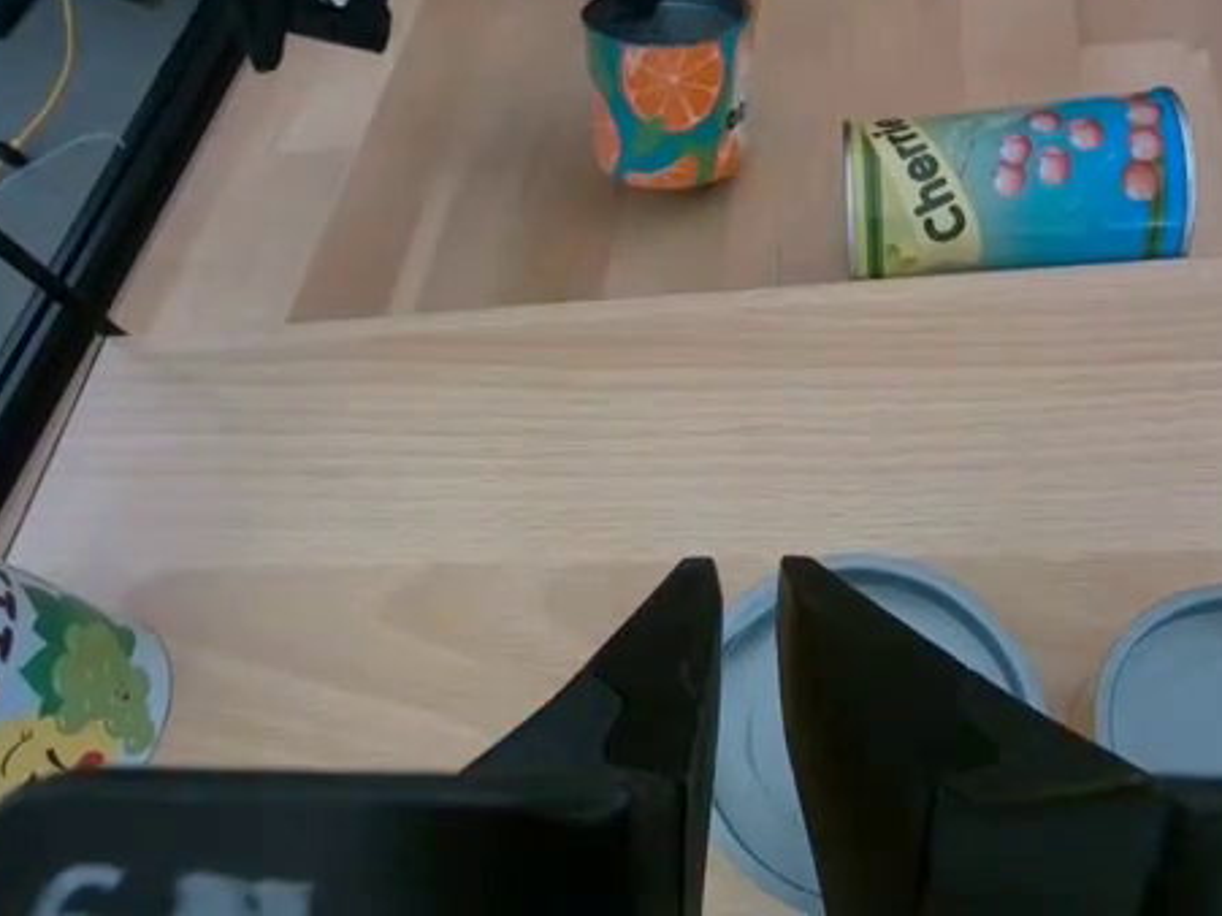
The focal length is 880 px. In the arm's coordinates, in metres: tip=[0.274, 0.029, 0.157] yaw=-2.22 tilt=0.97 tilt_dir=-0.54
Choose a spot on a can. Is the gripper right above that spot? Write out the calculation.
Can: at (1022, 185)
Going straight down, the gripper lands at: (792, 800)
Gap right in the image ≈ 0.084 m
Gap up in the image ≈ 0.162 m
Image right, in the arm's axes = (cos(yaw), sin(yaw)) = (cos(-2.22), sin(-2.22)) = (-0.605, -0.797)
Image up, in the arm's axes = (-sin(yaw), cos(yaw)) = (0.797, -0.605)
Move = gap right · image right + gap up · image up = 0.084 · (-0.605, -0.797) + 0.162 · (0.797, -0.605) = (0.078, -0.165) m
New position = tip + move = (0.274, 0.029) + (0.078, -0.165) = (0.352, -0.136) m
Length of the move = √(0.078² + (-0.165)²) = 0.183 m
Lined up (within 0.02 m)? 0.183 ≥ 0.02, so no
